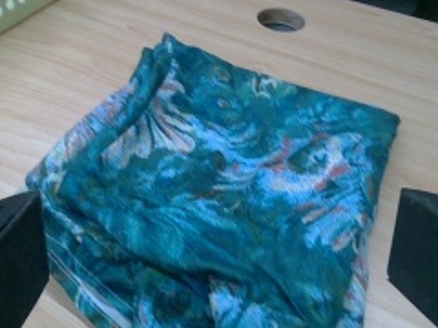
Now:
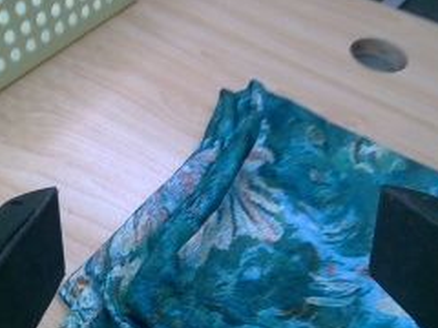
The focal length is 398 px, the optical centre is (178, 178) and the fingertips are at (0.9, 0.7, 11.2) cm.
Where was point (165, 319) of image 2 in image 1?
[90, 200]
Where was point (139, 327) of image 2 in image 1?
[71, 213]
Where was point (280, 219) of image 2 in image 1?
[192, 136]
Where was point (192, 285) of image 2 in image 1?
[115, 180]
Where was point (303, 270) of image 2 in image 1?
[212, 169]
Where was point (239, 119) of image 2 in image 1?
[155, 62]
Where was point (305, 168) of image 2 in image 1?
[214, 98]
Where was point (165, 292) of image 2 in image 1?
[90, 181]
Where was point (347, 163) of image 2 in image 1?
[250, 93]
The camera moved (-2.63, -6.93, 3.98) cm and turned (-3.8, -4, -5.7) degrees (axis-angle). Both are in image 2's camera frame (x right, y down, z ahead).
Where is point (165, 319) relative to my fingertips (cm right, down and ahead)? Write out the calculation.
In image 1: (90, 200)
Lens distortion: small
Without the rotation = (90, 200) rotated by (3.8, 4, 5.7) degrees = (118, 166)
Parallax in y = 166 - 319 = -153 px
Pixels from centre = 166 - 178 = -12 px
Depth = (focal length * move down - pixels from centre * move ahead) / parallax = (398 * (-6.93) - (-12) * 3.98) / (-153) = (-2758.14 - (-47.76)) / (-153) = -2710.38 / (-153) = 17.7 cm
Right of the camera = (x - centre x) * depth / focal length = (165 - 178) * 17.7 / 398 = -0.6 cm
Down from the camera = (y - centre y) * depth / focal length = (319 - 178) * 17.7 / 398 = 6.3 cm
From the fingertips = (right, down, depth) - fingertips = (-0.6, 6.3, 17.7) - (0.9, 0.7, 11.2) = (-1.5, 5.6, 6.5) cm
Between the fingers? no
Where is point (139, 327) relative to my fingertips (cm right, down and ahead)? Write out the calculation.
In image 1: (71, 213)
Lens distortion: small
Without the rotation = (71, 213) rotated by (3.8, 4, 5.7) degrees = (99, 177)
Parallax in y = 177 - 327 = -150 px
Pixels from centre = 177 - 178 = -1 px
Depth = (focal length * move down - pixels from centre * move ahead) / parallax = (398 * (-6.93) - (-1) * 3.98) / (-150) = (-2758.14 - (-3.98)) / (-150) = -2754.16 / (-150) = 18.4 cm
Right of the camera = (x - centre x) * depth / focal length = (139 - 178) * 18.4 / 398 = -1.8 cm
Down from the camera = (y - centre y) * depth / focal length = (327 - 178) * 18.4 / 398 = 6.9 cm
From the fingertips = (right, down, depth) - fingertips = (-1.8, 6.9, 18.4) - (0.9, 0.7, 11.2) = (-2.7, 6.2, 7.2) cm
Between the fingers? no
